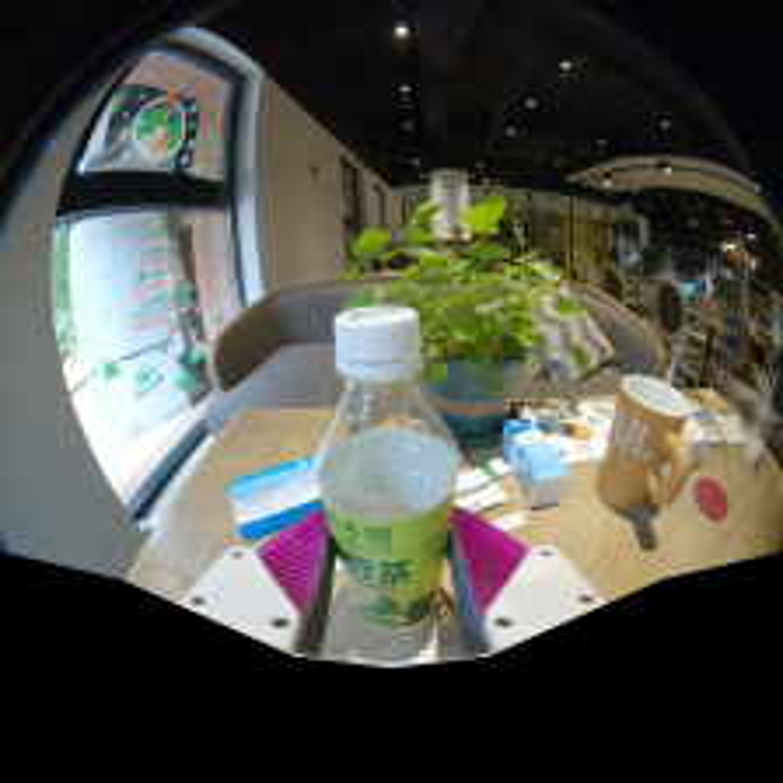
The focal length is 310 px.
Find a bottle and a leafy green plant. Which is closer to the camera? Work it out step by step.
Bottle: pixel (386, 463), depth ~ 9.4 cm
Leafy green plant: pixel (480, 309), depth ~ 29.9 cm
Compare the depths: 9.4 < 29.9
Closer: bottle
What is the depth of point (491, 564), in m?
0.091
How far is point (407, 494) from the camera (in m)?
0.094
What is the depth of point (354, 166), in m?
3.352
